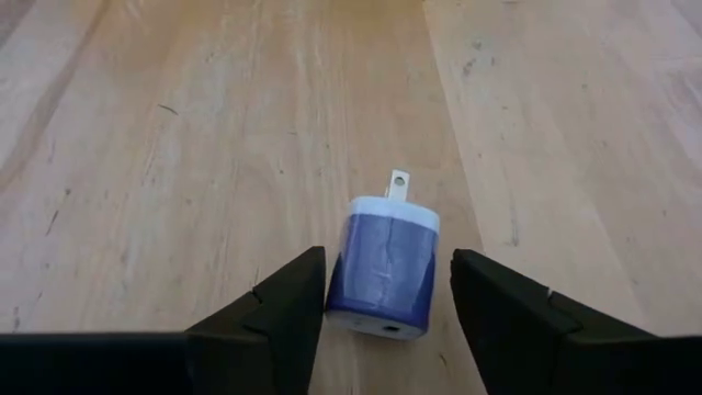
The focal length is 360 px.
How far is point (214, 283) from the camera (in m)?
0.12
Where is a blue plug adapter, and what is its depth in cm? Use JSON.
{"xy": [383, 267], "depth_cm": 9.3}
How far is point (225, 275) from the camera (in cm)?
12.3
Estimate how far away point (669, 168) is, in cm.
14.3
